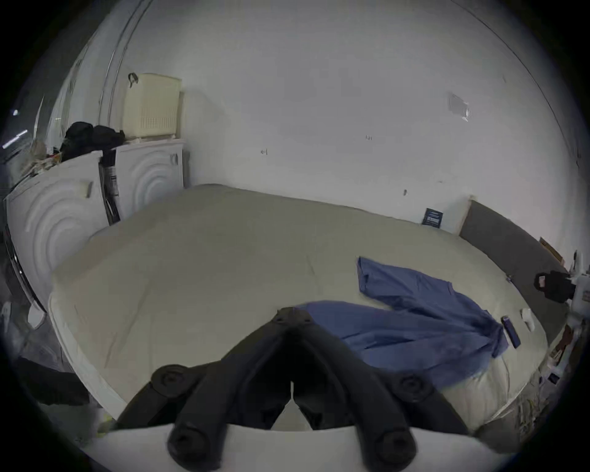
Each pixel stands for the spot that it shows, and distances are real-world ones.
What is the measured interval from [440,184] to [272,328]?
4.704ft

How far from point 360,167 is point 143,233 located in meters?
1.180

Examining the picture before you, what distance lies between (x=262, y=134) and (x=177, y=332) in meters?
1.135

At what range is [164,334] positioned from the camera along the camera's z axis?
22.4 cm

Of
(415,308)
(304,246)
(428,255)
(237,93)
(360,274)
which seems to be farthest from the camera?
(237,93)

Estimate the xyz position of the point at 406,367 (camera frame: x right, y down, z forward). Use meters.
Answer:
(0.203, 0.238, 0.216)

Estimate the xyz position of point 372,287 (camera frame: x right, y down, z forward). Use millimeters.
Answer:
(197, 130, 408)

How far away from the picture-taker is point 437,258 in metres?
0.606

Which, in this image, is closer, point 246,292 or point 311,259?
point 246,292

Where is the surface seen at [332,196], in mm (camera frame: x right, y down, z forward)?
(243, -265, 1120)

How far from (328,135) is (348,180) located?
31.2 cm

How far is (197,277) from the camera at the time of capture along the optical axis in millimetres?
364

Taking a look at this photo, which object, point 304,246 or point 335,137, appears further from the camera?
point 335,137

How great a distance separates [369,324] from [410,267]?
0.345 meters

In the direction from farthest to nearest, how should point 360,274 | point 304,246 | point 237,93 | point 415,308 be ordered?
point 237,93, point 304,246, point 360,274, point 415,308

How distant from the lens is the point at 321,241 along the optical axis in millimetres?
600

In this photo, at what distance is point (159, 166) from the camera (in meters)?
0.808

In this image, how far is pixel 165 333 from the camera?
22.7cm

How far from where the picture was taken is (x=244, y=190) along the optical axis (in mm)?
1067

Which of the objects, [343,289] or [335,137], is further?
[335,137]

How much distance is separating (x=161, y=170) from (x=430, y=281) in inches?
56.83

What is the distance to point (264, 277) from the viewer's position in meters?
0.404

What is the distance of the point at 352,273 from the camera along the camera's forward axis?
461mm
